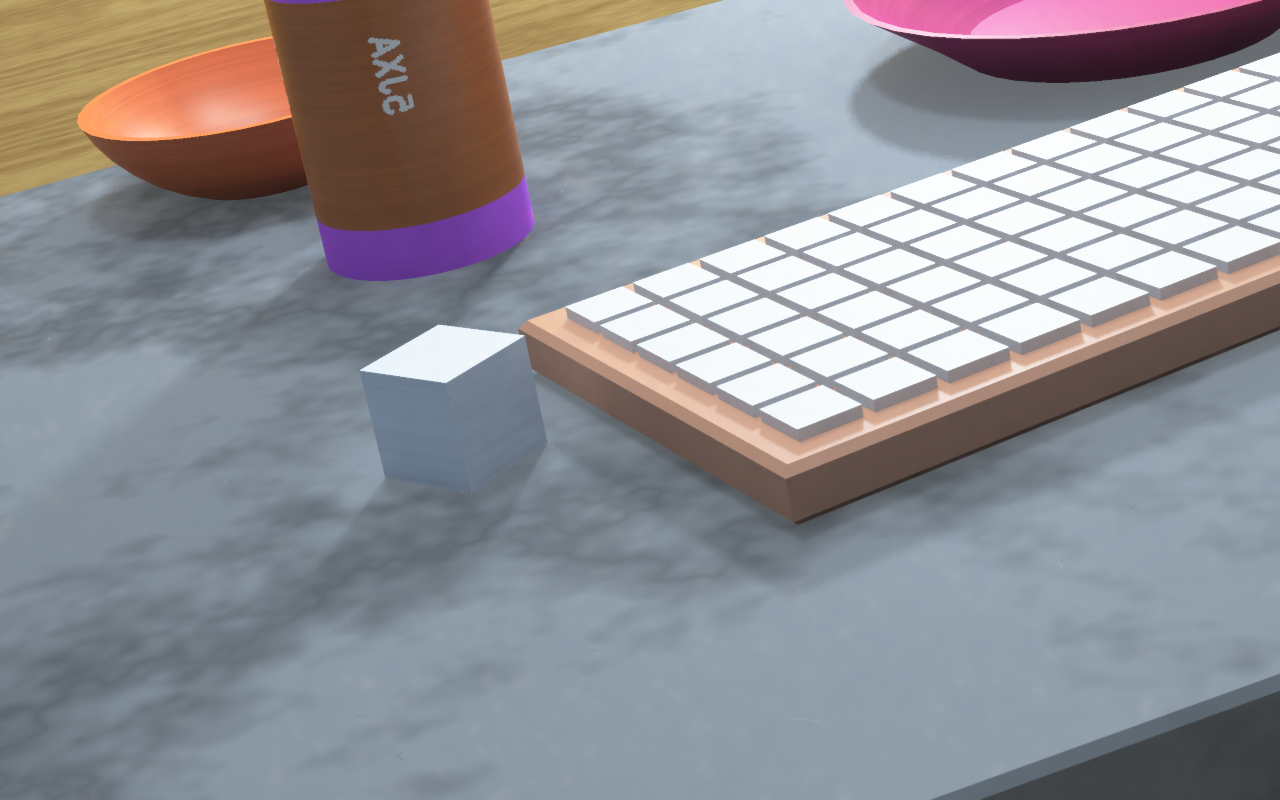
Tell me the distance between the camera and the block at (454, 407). 599mm
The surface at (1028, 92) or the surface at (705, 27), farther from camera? The surface at (705, 27)
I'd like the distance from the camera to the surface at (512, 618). 544mm
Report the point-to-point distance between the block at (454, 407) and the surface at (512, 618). 71mm
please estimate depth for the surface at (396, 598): 563mm
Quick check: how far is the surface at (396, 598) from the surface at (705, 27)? 424mm
